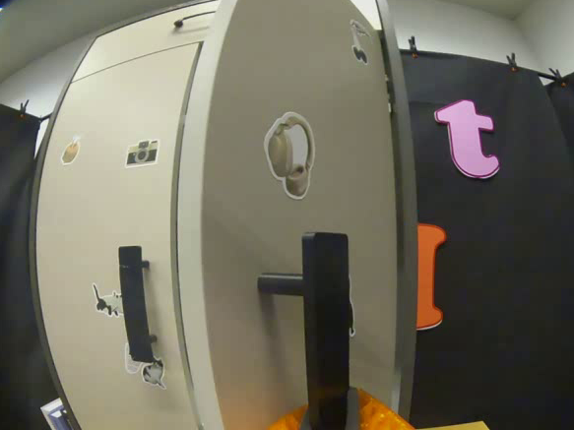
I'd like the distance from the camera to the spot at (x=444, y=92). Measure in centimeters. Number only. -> 45.8
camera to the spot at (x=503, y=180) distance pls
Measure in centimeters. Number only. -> 41.3
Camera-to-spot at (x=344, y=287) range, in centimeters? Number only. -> 9.7
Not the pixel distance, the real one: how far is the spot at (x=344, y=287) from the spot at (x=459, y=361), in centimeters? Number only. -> 43.9
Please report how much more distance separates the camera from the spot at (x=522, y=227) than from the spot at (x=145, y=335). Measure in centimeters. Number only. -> 22.8
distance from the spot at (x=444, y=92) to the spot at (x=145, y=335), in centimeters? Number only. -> 56.1
